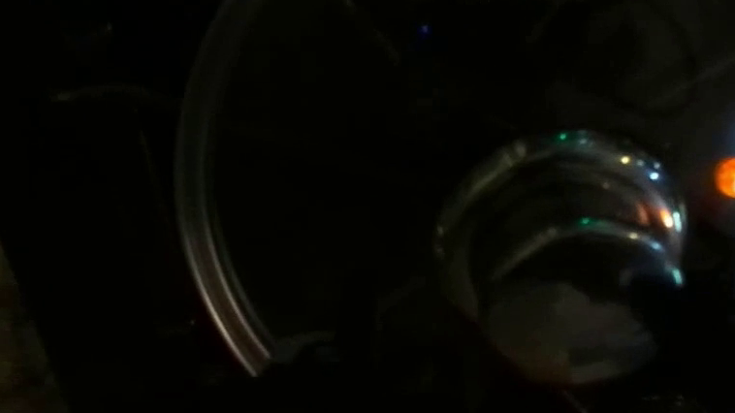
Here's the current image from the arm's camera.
Q1. From this vantage point, how far off is pixel column 537, row 162?
A1. 6.3 inches

Q2. what depth is pixel column 559, row 205 at
A2. 5.9 inches

Q3. Please report the distance between the lens and pixel column 303, row 11.
A3. 6.9 inches

Q4. How much distance separates the camera from pixel column 596, row 118?
A4. 7.6 inches

Q5. I want to know how far pixel column 638, row 280 is from the camera.
A5. 5.7 inches

Q6. Could you estimate how far pixel column 227, row 271 is from the camera?
A6. 8.1 inches

Q7. depth from camera for pixel column 537, row 187
A7. 6.2 inches

